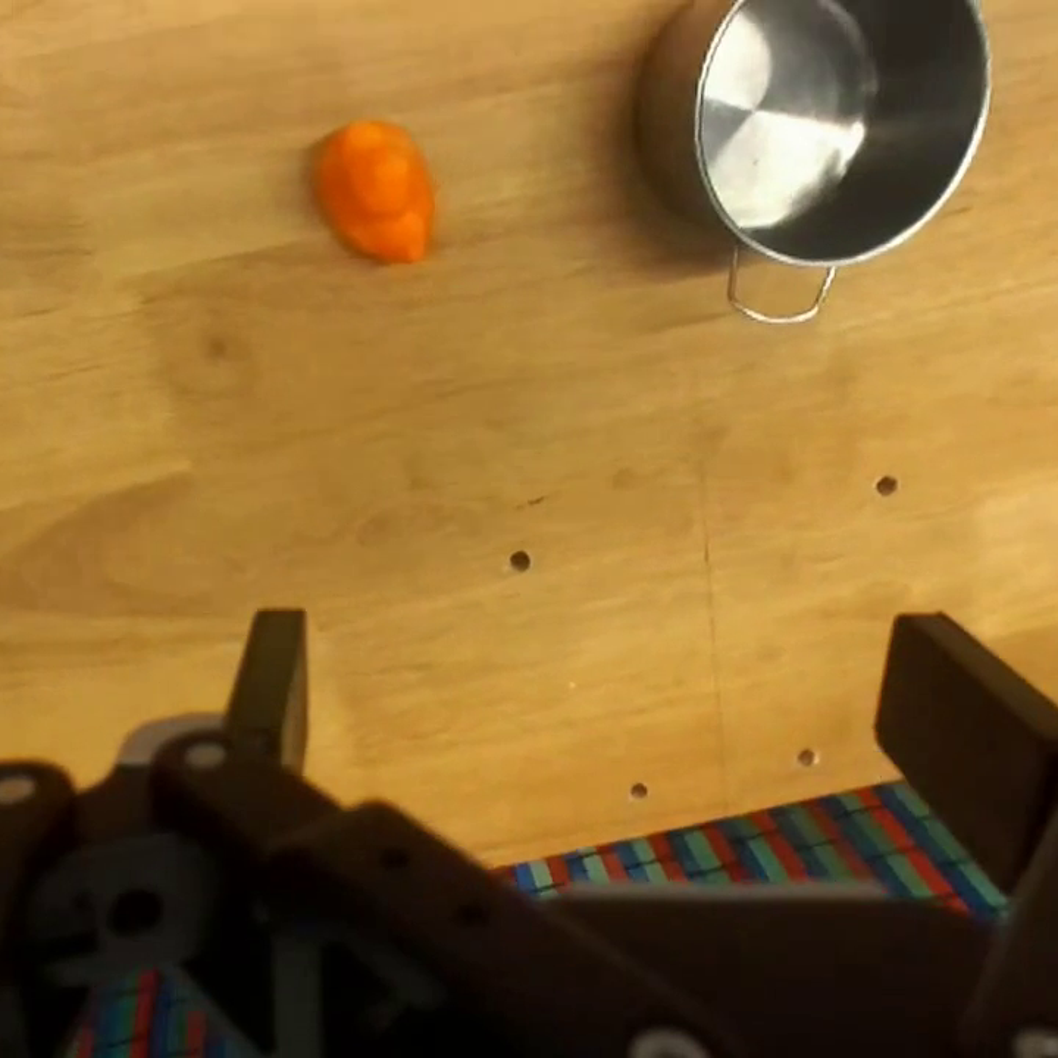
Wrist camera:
(1) How wide is the duck at x=376, y=193, so I know how far to open the claw? Reply in plain English.
Solution: About 44mm.
(2) For the log: distance between the duck at x=376, y=193 and the pot at x=897, y=174? Reply in plain English.
Solution: I get 179mm.
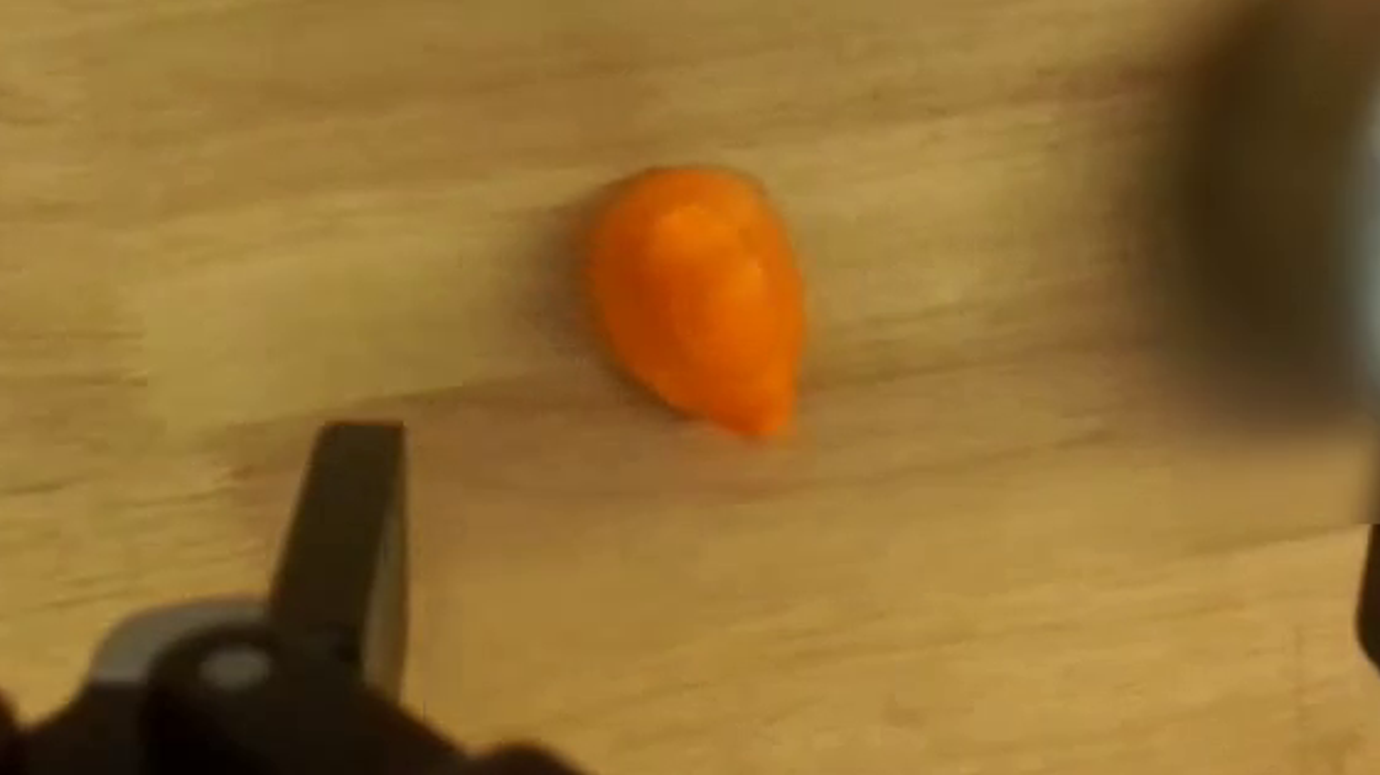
(3) How wide is the orange duck at x=694, y=296, so I know how far to open the claw? Reply in plain English.
Solution: About 39mm.
